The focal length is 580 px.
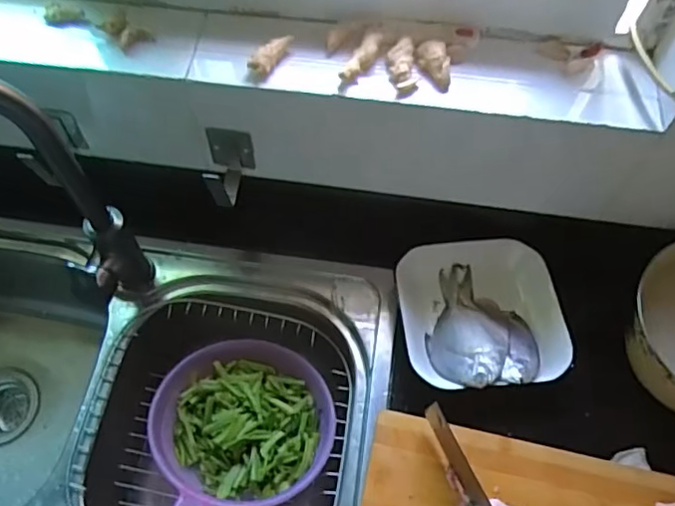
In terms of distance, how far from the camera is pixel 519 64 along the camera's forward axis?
1.913 ft

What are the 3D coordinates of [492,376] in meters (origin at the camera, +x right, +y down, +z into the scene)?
(0.160, 0.128, 0.606)

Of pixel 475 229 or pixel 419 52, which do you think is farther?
pixel 475 229

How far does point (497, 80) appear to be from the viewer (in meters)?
0.58

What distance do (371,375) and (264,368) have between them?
15.5 centimetres

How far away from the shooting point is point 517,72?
583 mm

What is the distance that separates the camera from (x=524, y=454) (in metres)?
0.59

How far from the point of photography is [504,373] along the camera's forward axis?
0.61 metres

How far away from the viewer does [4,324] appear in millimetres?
979

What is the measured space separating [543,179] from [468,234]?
11.2 centimetres

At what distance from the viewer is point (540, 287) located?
681 millimetres

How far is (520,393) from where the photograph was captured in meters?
0.71

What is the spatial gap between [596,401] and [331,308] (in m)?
0.33

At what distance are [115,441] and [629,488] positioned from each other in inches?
22.51

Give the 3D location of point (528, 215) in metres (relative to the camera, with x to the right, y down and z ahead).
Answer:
(0.239, -0.046, 0.743)

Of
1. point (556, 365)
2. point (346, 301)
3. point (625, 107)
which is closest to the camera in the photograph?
point (625, 107)

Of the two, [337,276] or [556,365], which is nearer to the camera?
[556,365]

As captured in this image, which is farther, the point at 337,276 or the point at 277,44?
the point at 337,276

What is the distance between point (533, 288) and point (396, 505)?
29.3 centimetres

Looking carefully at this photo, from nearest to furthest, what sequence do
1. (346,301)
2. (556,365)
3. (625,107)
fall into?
(625,107) < (556,365) < (346,301)

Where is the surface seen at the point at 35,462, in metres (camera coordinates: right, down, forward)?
(-0.426, 0.296, 0.784)

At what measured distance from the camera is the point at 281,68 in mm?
583

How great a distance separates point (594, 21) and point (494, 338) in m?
0.33
